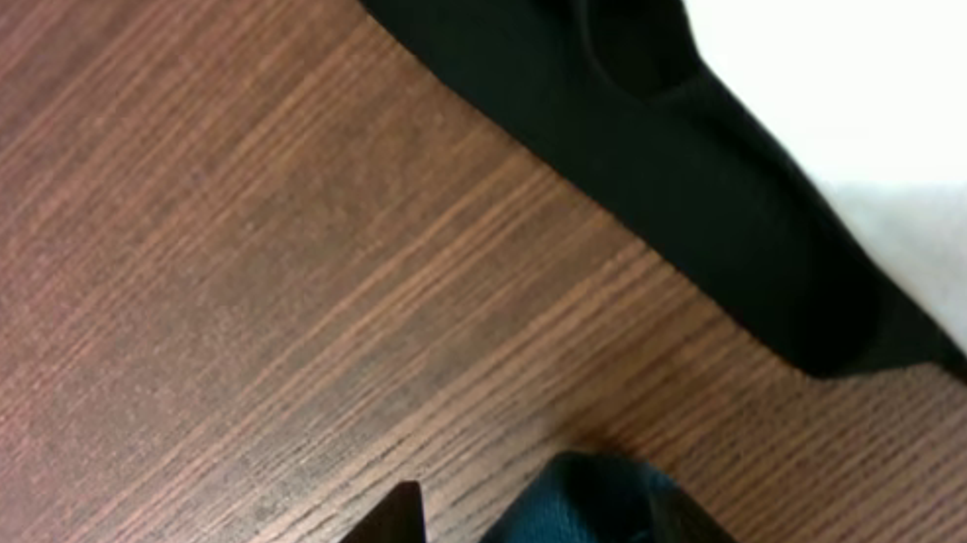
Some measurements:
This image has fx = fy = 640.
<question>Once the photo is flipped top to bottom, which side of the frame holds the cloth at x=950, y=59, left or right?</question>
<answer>right</answer>
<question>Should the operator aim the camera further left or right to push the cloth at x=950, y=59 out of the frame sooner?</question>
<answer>left</answer>
